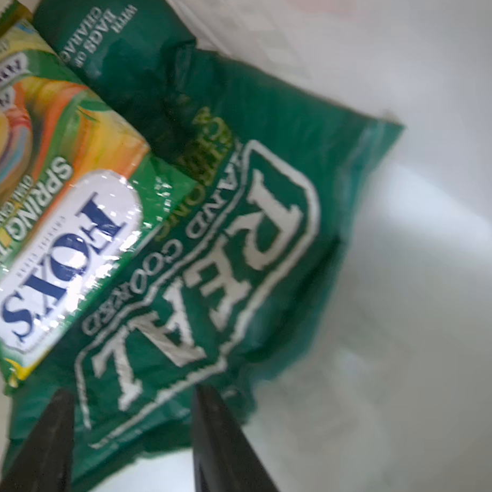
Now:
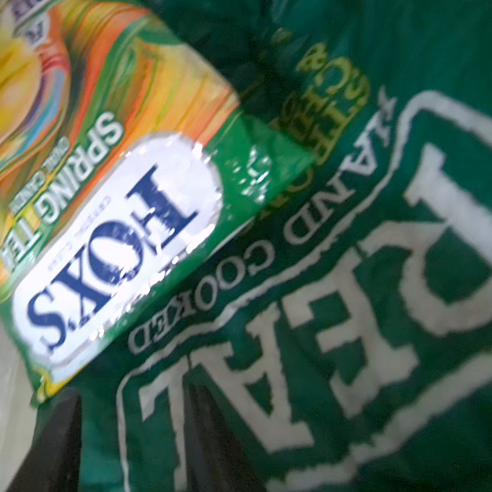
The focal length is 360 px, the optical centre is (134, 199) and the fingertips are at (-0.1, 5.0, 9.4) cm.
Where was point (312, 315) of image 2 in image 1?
[200, 278]
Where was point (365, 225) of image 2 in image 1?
[229, 219]
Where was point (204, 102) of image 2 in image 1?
[126, 149]
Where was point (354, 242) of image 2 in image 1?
[223, 230]
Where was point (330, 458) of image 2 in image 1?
[214, 360]
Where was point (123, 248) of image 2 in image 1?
[75, 253]
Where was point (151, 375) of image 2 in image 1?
[101, 346]
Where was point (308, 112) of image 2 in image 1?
[200, 151]
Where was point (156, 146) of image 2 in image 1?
[95, 179]
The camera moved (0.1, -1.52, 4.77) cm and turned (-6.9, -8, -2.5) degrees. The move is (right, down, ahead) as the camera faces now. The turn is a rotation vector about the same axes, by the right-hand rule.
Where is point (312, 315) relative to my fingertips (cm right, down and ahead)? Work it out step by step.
Match in image 1: (200, 278)
Lens distortion: small
With the camera's turn undone = (200, 278) rotated by (6.9, 8, 2.5) degrees = (249, 239)
Parallax in y = 239 - 315 = -76 px
Pixels from centre = 239 - 199 = 40 px
Depth = (focal length * move down - pixels from centre * move ahead) / parallax = (360 * (-1.52) - 40 * 4.77) / (-76) = (-547.2 - 190.8) / (-76) = -738 / (-76) = 9.7 cm
Right of the camera: about 4.8 cm
Down from the camera: about 2.9 cm
Offset = (right, down, depth) - fingertips = (4.8, 2.9, 9.7) - (-0.1, 5.0, 9.4) = (4.9, -2.1, 0.3) cm
Between the fingers? maybe
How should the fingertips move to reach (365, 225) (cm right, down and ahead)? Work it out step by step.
Match in image 1: (229, 219)
Lens distortion: small
With the camera's turn undone = (229, 219) rotated by (6.9, 8, 2.5) degrees = (285, 181)
Parallax in x = 285 - 365 = -80 px
Pixels from centre = 285 - 134 = 151 px
Depth = (focal length * move right - pixels from centre * move ahead) / parallax = (360 * 0.1 - 151 * 4.77) / (-80) = (36 - 720.27) / (-80) = -684.27 / (-80) = 8.6 cm
Right of the camera = (x - centre x) * depth / focal length = (365 - 134) * 8.6 / 360 = 5.5 cm
Down from the camera = (y - centre y) * depth / focal length = (225 - 199) * 8.6 / 360 = 0.6 cm
Offset = (right, down, depth) - fingertips = (5.5, 0.6, 8.6) - (-0.1, 5.0, 9.4) = (5.6, -4.4, -0.8) cm
Between the fingers? no
